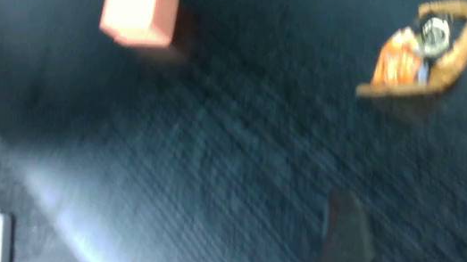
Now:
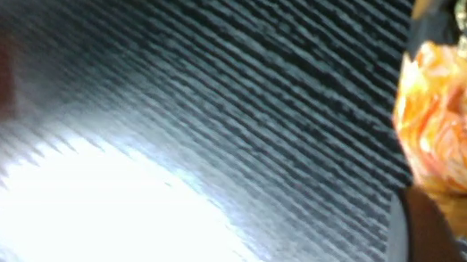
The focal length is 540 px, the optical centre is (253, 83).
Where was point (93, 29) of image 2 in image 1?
[256, 6]
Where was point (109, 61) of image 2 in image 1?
[260, 19]
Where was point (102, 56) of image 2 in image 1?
[257, 17]
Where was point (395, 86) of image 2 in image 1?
[384, 42]
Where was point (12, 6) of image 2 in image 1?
out of view
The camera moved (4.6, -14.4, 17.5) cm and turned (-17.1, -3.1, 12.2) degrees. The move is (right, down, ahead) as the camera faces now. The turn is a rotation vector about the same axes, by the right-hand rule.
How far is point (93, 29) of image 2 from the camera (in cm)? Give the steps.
Same point in image 1: (256, 6)
Lens distortion: small
Corrected for the turn = (256, 6) rotated by (17.1, 3.1, -12.2) degrees = (251, -172)
Disparity in y = -172 − 29 = -201 px
Pixels from centre = -172 − 83 = -255 px
Depth = (focal length × move down − pixels from centre × move ahead) / disparity = (540 × (-14.4) − (-255) × 17.5) / (-201) = (-7776 − (-4462.5)) / (-201) = -3313.5 / (-201) = 16.5 cm
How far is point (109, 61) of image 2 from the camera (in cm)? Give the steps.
Same point in image 1: (260, 19)
Lens distortion: small
Corrected for the turn = (260, 19) rotated by (17.1, 3.1, -12.2) degrees = (258, -158)
Disparity in y = -158 − 61 = -219 px
Pixels from centre = -158 − 83 = -241 px
Depth = (focal length × move down − pixels from centre × move ahead) / disparity = (540 × (-14.4) − (-241) × 17.5) / (-219) = (-7776 − (-4217.5)) / (-219) = -3558.5 / (-219) = 16.2 cm
